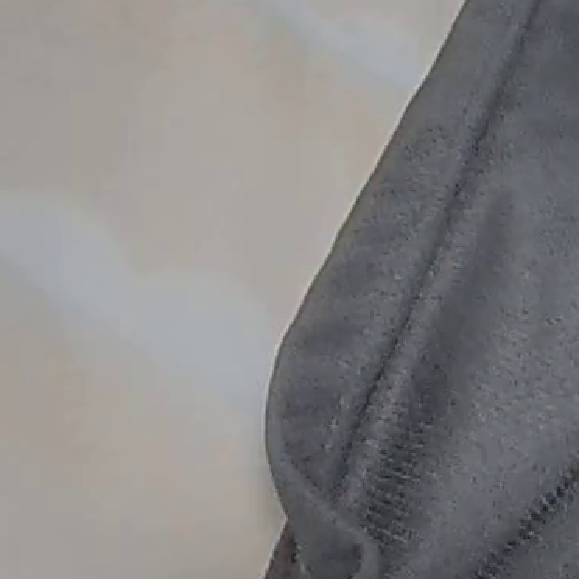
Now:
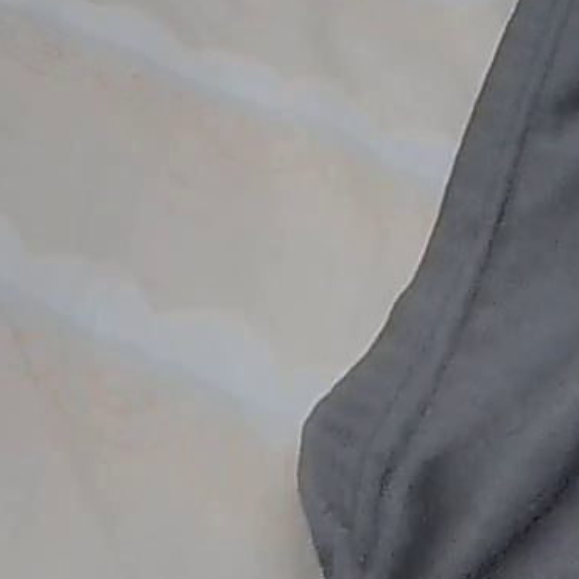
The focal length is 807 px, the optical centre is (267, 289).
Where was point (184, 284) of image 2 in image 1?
[29, 160]
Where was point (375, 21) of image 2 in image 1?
out of view
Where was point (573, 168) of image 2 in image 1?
[559, 78]
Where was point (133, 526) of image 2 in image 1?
out of view
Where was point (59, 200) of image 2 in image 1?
out of view
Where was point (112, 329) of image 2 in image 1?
out of view
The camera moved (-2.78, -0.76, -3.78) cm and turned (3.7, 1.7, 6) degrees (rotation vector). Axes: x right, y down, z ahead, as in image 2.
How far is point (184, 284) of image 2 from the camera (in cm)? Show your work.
Match in image 1: (29, 160)
Lens distortion: too large to triangulate
Estimated depth ~ 16.9 cm
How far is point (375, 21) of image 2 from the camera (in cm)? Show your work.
Match in image 1: out of view, so can't triangulate
Estimated depth ~ 22.6 cm
